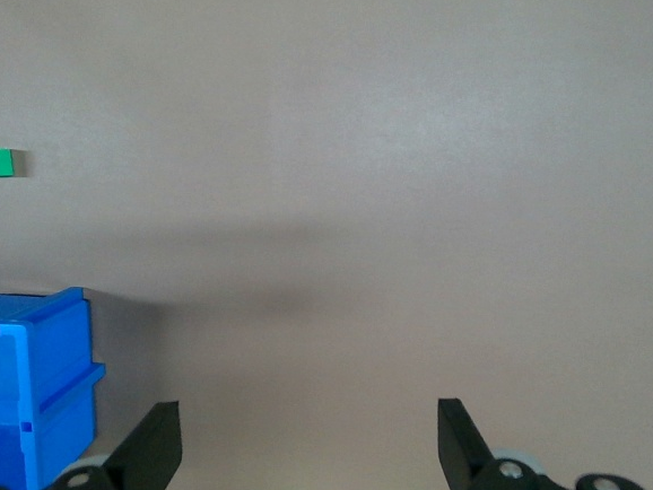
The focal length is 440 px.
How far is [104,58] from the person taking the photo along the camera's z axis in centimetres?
57.3

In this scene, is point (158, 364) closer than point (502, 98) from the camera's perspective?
No

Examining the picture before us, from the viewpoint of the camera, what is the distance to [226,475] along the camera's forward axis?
66.8 centimetres

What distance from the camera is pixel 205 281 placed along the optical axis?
2.026 ft

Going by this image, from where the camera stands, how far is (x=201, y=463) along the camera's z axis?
0.67 meters

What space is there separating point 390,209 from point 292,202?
5.19 inches

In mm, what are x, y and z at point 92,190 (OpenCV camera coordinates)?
(-321, -75, 606)

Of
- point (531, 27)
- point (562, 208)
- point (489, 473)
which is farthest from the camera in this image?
point (562, 208)

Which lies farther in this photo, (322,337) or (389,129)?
(322,337)

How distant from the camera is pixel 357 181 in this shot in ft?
1.90

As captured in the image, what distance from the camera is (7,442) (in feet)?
2.10

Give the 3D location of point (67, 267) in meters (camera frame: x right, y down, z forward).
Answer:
(-0.369, 0.031, 0.627)

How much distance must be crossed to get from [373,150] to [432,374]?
1.064 feet

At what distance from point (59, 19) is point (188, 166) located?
244 mm

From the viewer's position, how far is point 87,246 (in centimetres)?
62.0

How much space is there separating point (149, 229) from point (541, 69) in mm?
556

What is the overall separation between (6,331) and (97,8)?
0.41m

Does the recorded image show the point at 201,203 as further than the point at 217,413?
No

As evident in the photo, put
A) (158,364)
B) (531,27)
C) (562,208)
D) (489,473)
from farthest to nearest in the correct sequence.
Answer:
(158,364)
(562,208)
(531,27)
(489,473)

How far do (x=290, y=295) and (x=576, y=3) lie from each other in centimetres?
51.7

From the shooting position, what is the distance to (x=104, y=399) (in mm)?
659

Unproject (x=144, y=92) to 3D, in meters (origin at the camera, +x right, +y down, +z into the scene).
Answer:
(-0.239, -0.201, 0.578)

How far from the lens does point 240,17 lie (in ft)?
1.82
